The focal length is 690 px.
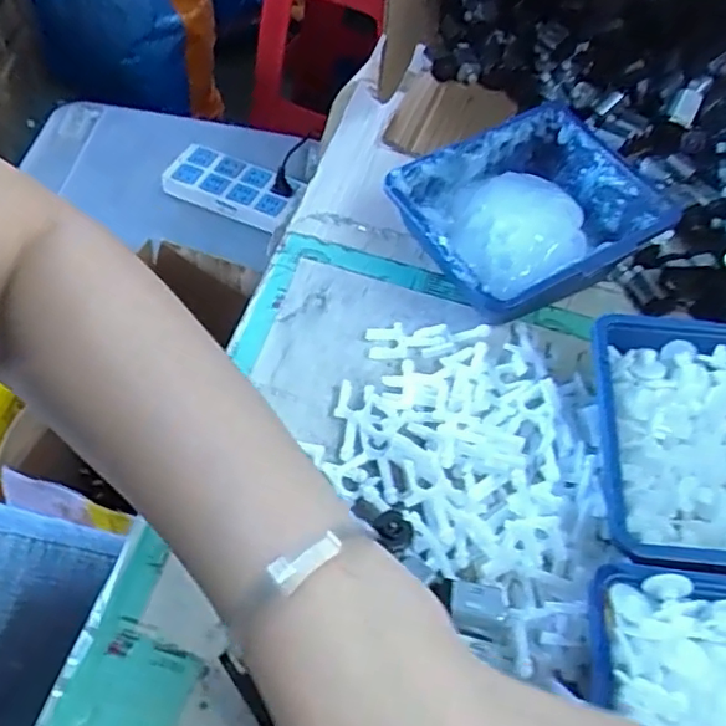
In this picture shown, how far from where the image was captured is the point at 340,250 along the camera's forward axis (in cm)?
40.2

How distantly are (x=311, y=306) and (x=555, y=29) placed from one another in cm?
29.6

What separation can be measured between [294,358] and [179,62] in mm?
1276

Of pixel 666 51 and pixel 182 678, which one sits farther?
pixel 666 51

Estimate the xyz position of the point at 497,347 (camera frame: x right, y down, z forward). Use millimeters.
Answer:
(72, -8, 368)

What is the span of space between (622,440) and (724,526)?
0.056 meters

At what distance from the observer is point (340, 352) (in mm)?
360

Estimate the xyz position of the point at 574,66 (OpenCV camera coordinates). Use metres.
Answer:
(0.154, -0.215, 0.500)

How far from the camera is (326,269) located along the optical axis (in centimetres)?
39.4

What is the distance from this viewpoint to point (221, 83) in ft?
5.661

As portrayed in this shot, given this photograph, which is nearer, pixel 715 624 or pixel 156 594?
pixel 715 624

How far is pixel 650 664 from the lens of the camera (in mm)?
234

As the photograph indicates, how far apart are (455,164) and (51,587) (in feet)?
1.070

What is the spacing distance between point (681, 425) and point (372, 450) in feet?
0.465

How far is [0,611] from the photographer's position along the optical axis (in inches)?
14.14

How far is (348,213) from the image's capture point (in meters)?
0.420

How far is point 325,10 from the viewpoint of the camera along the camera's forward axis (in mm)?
1601

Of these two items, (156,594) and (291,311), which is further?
(291,311)

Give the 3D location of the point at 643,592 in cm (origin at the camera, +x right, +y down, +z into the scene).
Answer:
(10.2, 8.4, 25.2)

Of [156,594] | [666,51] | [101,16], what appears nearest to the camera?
[156,594]

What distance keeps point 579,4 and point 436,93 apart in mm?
140

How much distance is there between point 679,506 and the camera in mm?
308

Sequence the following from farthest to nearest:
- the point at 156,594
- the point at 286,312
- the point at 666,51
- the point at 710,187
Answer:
the point at 666,51 > the point at 710,187 > the point at 286,312 > the point at 156,594
